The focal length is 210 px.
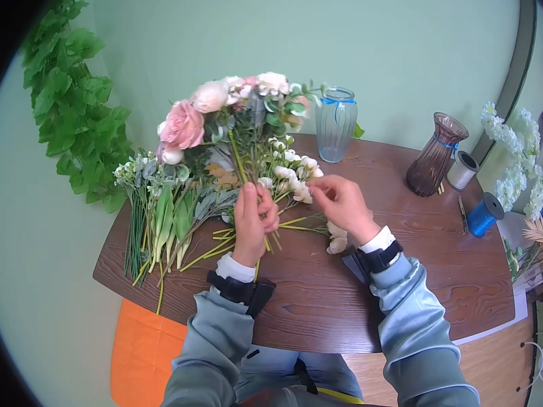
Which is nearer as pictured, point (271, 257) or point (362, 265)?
point (362, 265)

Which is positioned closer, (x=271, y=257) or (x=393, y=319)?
(x=393, y=319)

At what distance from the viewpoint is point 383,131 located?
1.908 ft

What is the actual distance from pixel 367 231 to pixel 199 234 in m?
0.34

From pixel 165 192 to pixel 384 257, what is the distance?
465mm

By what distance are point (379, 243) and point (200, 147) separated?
11.22 inches

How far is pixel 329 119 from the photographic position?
426 mm

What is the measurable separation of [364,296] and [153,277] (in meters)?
0.45

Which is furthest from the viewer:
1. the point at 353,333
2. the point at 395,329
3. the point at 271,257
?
the point at 271,257

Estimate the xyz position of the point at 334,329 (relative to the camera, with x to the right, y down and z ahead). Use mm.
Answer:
(106, 222, 307)

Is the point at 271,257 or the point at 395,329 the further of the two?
the point at 271,257

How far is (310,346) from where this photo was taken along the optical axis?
0.29 m

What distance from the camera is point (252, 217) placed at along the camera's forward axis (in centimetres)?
29.8

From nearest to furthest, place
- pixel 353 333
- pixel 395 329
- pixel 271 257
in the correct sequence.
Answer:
pixel 395 329 < pixel 353 333 < pixel 271 257

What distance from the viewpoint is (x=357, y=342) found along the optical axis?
28.8 centimetres

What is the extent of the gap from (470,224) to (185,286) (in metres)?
0.73

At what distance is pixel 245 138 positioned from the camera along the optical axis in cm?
28.8

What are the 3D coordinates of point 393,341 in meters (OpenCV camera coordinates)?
(0.196, 0.232, 0.244)

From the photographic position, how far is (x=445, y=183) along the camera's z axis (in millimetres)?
475

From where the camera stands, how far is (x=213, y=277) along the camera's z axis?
0.31 meters

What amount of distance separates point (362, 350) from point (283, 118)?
41.5 cm

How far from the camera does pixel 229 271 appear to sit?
0.30 metres

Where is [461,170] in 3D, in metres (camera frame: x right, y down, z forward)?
(0.565, -0.108, 0.423)
